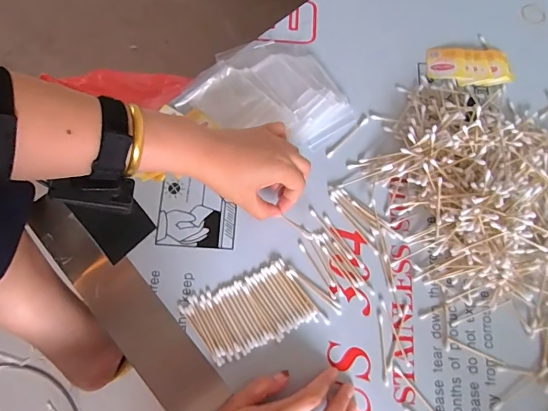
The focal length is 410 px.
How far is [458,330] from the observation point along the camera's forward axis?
0.441 m

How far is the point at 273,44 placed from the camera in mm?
540

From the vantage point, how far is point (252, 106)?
19.34 inches

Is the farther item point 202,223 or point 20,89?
point 202,223

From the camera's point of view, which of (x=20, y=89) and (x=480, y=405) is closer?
(x=20, y=89)

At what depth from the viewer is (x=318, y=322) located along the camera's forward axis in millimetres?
438

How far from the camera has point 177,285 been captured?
450 millimetres

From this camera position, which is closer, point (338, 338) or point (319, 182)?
point (338, 338)

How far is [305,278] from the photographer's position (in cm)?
45.4

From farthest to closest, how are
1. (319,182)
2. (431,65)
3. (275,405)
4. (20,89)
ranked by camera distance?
1. (431,65)
2. (319,182)
3. (275,405)
4. (20,89)

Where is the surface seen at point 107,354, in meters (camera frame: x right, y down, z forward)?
(-0.227, 0.204, 0.554)

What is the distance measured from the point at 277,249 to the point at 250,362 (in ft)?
0.404

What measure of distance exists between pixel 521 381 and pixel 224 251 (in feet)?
1.130

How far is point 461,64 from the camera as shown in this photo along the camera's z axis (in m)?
0.537

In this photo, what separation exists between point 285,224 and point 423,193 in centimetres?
16.2

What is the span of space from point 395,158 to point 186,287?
0.930 feet

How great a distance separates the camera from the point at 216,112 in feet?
1.616

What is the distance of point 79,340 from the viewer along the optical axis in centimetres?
52.2

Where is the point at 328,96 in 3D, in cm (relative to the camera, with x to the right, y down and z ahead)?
(6.7, -13.3, 49.8)

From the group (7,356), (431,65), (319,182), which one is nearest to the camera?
(319,182)

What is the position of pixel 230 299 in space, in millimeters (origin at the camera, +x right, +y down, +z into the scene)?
(-48, 103, 444)

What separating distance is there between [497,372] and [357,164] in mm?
271

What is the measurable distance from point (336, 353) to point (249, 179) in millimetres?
207
